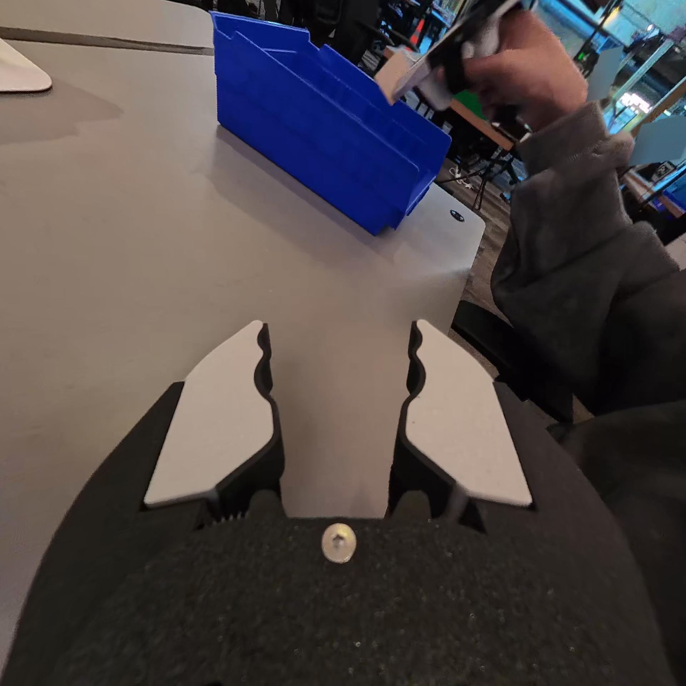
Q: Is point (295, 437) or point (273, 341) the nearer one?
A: point (295, 437)
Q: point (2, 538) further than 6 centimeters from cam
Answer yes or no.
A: Yes.
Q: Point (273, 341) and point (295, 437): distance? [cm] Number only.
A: 8.1
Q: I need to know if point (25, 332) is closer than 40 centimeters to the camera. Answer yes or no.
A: Yes.
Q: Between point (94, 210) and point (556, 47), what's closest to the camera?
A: point (94, 210)
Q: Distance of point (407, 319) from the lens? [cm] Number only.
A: 33.0
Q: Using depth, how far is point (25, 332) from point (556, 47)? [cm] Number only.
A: 52.9
